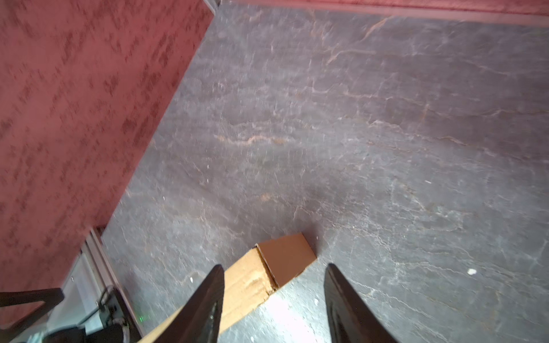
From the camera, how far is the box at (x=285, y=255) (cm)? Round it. Around 21 centimeters.
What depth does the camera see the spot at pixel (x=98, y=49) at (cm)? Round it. Estimated at 43 centimeters.
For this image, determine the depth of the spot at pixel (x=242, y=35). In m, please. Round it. It's roughly 0.46 meters from the lens.
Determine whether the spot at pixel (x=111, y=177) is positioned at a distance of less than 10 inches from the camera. No
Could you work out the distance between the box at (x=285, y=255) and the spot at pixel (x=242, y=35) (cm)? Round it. roughly 47 centimeters
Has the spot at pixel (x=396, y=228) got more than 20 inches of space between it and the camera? No
